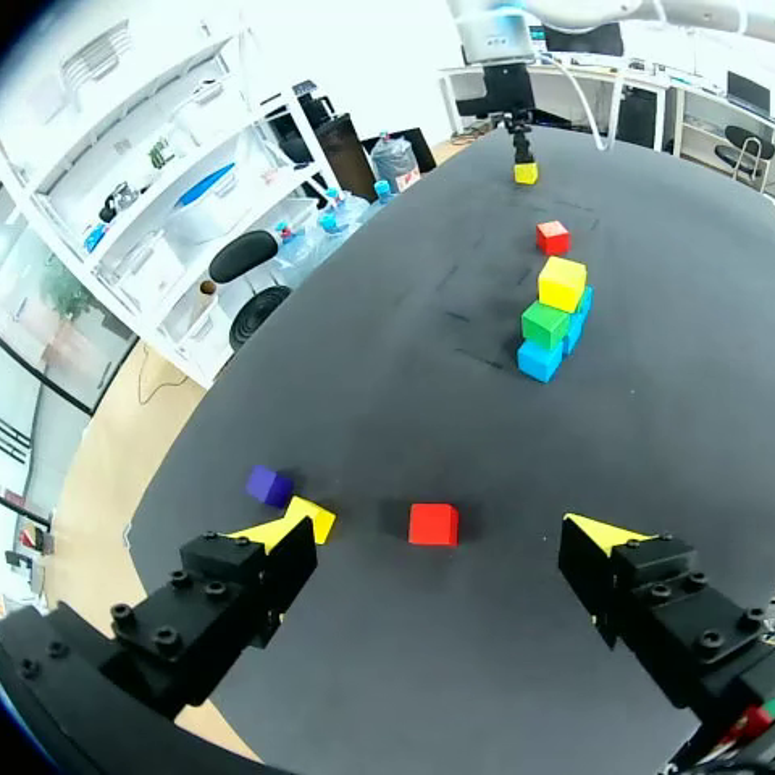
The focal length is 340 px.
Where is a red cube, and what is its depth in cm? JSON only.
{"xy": [431, 520], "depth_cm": 23.4}
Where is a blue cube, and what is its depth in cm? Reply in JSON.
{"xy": [540, 362], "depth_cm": 27.8}
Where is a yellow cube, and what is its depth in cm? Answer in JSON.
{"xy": [561, 278], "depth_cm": 23.8}
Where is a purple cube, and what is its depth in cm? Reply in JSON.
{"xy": [267, 485], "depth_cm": 27.9}
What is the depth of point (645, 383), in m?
0.272
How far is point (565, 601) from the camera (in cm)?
20.7
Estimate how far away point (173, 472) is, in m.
0.353
